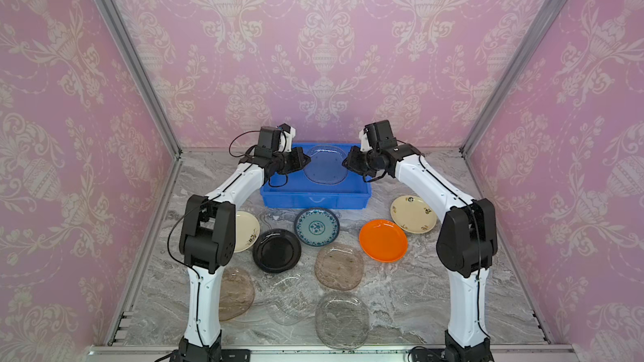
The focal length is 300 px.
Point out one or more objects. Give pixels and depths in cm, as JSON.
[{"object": "orange plastic plate", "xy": [383, 240], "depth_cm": 96.1}, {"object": "clear glass plate", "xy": [291, 300], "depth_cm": 86.2}, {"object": "blue floral patterned plate", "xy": [318, 227], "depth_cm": 100.6}]
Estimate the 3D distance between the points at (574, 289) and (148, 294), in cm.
115.1
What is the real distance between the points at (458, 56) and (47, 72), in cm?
110.0
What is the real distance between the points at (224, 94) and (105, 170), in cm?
45.1
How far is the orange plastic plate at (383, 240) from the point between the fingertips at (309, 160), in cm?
34.9
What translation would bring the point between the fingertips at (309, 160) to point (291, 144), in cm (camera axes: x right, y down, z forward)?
-5.5, -4.2, -7.9
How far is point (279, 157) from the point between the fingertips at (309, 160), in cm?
15.3
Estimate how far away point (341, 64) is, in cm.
98.2
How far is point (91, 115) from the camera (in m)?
0.80
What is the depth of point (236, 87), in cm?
104.9
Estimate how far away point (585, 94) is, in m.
0.75
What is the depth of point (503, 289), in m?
0.88
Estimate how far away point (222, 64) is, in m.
0.98
